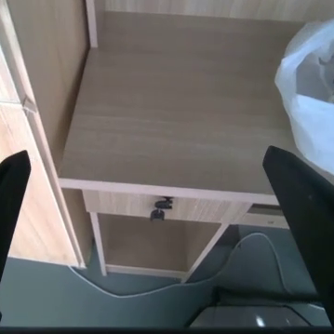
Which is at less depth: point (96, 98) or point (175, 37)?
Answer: Point (96, 98) is nearer.
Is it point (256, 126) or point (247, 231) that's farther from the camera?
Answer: Point (247, 231).
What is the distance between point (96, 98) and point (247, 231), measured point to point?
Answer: It comes to 893mm.
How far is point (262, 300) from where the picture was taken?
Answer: Its depth is about 1107mm.
